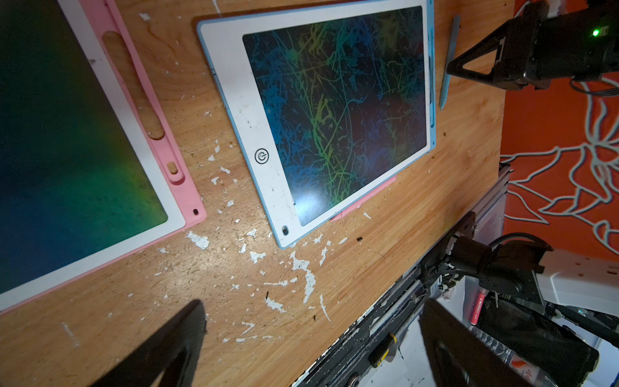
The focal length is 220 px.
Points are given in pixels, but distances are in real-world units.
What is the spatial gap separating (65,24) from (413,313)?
1.828 feet

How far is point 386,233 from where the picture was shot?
1.068ft

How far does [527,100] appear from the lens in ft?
1.654

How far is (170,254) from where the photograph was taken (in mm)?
170

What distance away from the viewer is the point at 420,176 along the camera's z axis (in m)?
0.345

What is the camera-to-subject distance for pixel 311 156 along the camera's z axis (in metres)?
0.220

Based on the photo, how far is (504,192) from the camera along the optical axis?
0.601 metres

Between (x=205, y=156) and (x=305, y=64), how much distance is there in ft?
0.378

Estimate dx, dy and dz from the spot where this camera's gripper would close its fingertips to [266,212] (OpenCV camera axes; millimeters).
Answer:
(-44, -28, 110)

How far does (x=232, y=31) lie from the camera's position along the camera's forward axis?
0.160 m

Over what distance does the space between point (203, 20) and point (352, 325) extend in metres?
0.377

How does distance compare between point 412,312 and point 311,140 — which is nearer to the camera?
point 311,140

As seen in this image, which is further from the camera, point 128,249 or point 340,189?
point 340,189

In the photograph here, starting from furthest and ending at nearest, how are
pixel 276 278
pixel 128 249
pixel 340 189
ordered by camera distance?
pixel 340 189 → pixel 276 278 → pixel 128 249

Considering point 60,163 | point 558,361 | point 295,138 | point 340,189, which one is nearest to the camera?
point 60,163

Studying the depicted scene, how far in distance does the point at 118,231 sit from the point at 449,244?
1.674 feet

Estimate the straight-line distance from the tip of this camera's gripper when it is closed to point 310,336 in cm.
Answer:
22.5

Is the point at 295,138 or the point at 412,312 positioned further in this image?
the point at 412,312

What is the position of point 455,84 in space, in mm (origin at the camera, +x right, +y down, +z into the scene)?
(228, -155, 345)

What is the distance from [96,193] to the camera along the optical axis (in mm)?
136

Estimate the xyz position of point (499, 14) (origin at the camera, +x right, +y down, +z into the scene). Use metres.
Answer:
(0.328, -0.285, 0.378)

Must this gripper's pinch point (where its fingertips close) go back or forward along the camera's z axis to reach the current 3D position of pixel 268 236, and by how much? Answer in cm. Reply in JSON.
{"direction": "forward", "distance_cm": 11.9}

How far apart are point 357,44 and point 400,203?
0.696 ft

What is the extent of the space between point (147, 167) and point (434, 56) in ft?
1.159

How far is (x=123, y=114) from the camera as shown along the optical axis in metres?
0.136

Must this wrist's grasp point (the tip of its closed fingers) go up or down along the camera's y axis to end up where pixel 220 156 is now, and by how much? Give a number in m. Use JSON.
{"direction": "up", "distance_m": 0.074}

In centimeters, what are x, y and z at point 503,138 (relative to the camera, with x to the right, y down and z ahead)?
(50.4, -12.2, 56.9)
